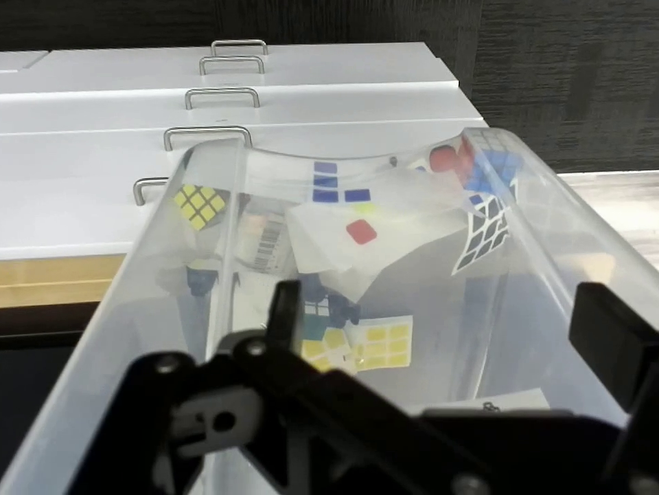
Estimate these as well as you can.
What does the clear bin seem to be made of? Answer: It seems to be made of plastic.
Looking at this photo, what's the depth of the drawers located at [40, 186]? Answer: Around 22.9 inches.
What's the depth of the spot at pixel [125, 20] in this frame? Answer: The camera is 45.3 inches from the spot at pixel [125, 20].
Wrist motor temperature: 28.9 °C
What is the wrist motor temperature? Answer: 28.9 °C
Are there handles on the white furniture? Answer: Yes, the white furniture has several handles.
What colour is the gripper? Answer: Mostly black
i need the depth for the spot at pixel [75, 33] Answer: I'd say 45.8 inches.
